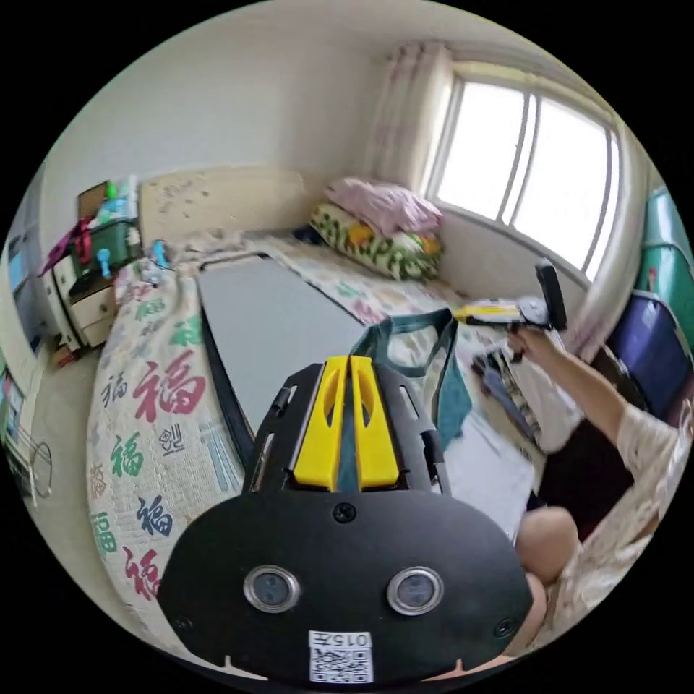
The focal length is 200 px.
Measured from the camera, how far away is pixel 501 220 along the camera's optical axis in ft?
4.674

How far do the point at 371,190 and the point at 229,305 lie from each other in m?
1.562

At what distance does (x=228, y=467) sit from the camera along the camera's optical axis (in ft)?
1.297

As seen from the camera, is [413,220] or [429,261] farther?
[429,261]

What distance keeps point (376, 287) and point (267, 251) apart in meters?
0.994

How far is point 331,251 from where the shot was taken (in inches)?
75.36

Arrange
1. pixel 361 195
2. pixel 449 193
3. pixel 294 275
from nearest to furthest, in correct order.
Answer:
pixel 294 275
pixel 361 195
pixel 449 193

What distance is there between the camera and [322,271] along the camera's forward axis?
1.415m

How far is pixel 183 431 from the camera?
1.382ft

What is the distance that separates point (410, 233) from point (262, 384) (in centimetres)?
162.2

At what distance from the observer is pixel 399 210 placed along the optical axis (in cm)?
135.5

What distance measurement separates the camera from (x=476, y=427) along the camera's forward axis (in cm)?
60.4

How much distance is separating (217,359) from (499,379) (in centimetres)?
114.7

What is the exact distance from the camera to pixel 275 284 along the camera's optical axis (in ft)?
3.578

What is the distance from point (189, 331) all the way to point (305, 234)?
1772 mm

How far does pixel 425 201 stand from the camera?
4.972ft

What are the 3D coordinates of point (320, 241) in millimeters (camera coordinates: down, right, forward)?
(-1216, -302, 1997)

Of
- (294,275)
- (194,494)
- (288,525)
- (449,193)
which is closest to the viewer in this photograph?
(288,525)

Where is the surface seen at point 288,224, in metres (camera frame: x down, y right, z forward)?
(-1.578, -0.737, 2.119)

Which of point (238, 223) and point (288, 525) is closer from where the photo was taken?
point (288, 525)

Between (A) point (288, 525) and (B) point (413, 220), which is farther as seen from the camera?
(B) point (413, 220)

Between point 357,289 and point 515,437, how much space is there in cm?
117.6

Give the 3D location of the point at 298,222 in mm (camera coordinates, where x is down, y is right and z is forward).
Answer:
(-1640, -627, 2176)
